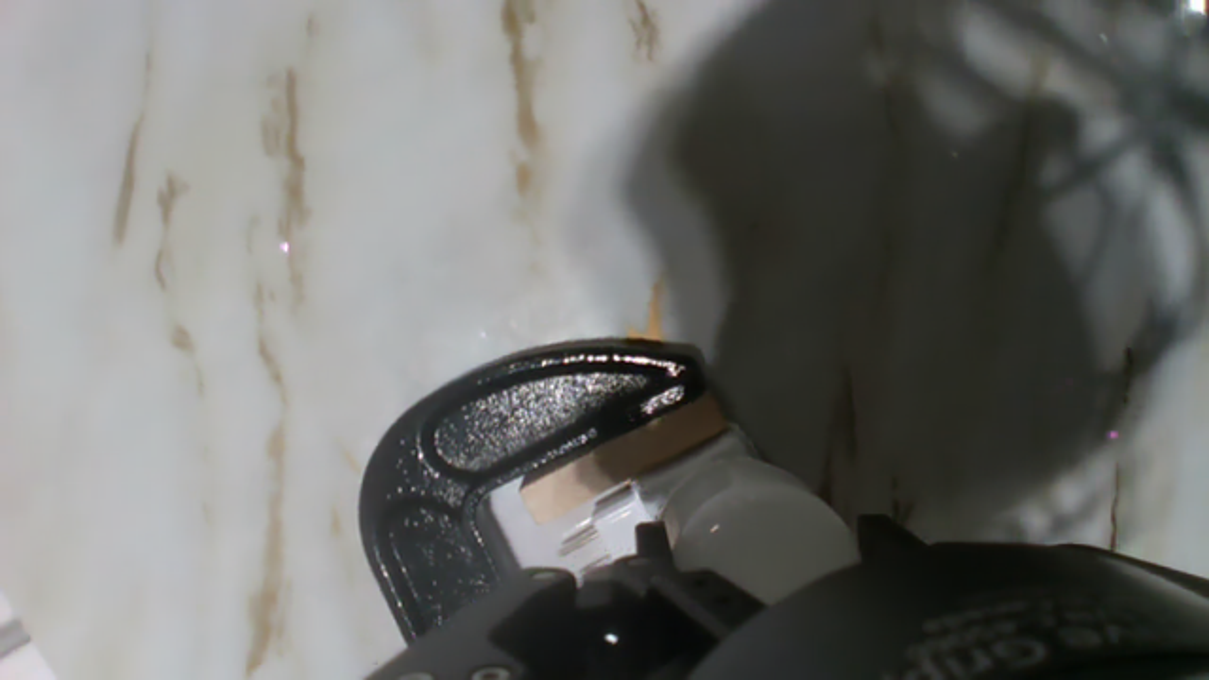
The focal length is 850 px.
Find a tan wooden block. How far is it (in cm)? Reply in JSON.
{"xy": [614, 454], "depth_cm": 30.1}
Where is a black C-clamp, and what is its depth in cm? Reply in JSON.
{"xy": [501, 454], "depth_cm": 30.9}
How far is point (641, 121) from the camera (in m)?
0.32
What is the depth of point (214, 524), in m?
0.32
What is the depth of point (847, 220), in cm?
32.2
